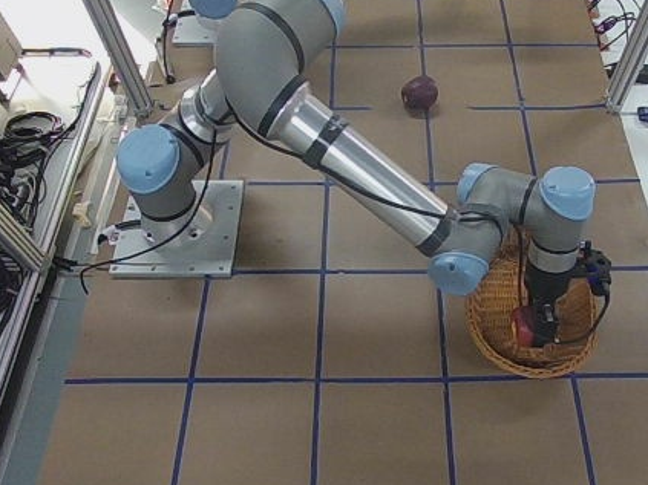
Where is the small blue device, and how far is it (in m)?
(645, 113), 1.495 m
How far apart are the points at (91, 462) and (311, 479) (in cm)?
39.0
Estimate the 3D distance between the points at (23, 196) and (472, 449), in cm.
194.2
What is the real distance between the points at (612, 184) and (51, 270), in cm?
186.4
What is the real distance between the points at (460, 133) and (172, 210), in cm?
70.4
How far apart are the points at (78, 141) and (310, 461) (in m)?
1.907
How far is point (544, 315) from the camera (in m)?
0.915
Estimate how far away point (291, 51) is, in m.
0.735
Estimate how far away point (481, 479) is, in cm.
97.2
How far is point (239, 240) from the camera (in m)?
1.220
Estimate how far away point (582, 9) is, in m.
1.648
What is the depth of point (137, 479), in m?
0.976
